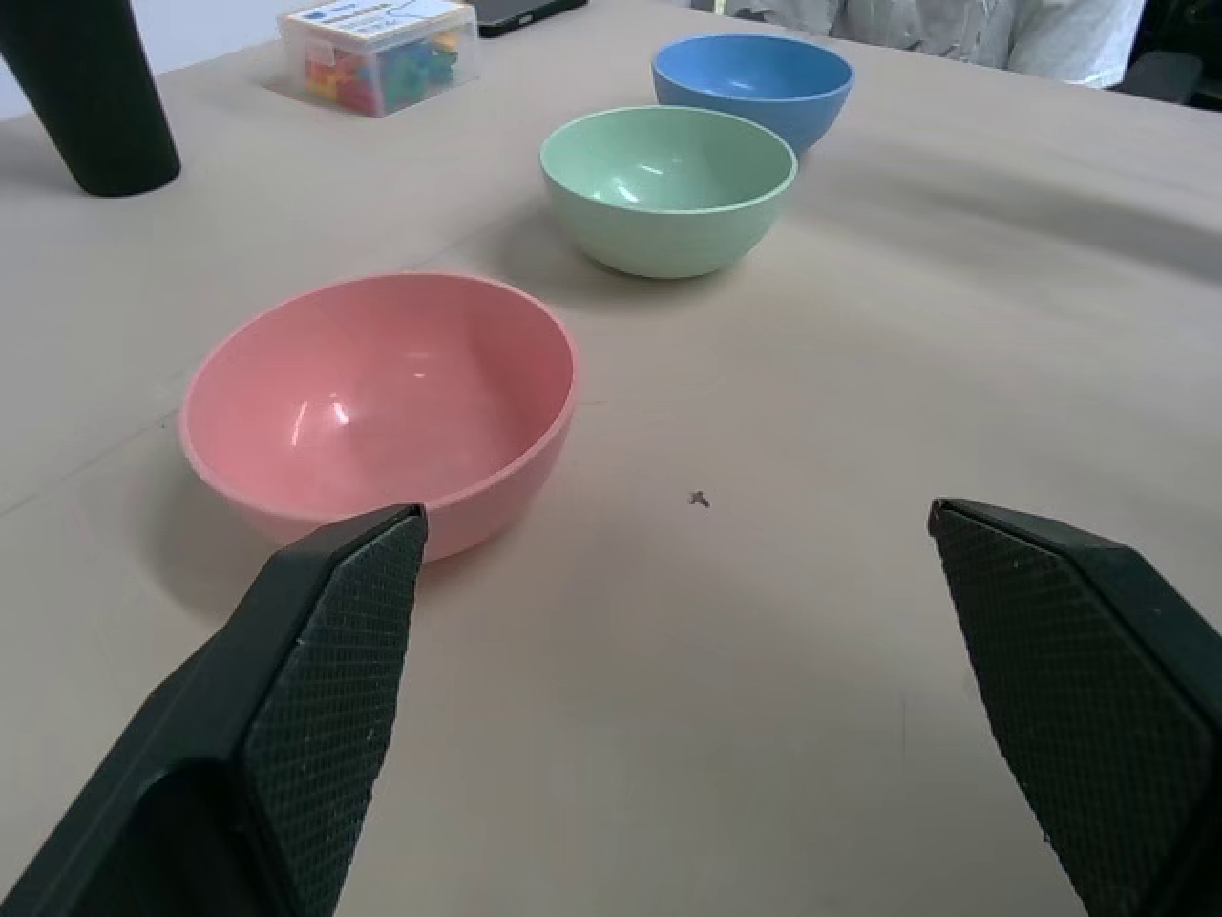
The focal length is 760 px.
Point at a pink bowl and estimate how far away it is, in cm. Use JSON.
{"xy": [382, 407], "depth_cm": 32.3}
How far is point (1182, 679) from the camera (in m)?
0.06
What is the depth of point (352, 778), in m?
0.07
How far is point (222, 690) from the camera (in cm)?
6.1
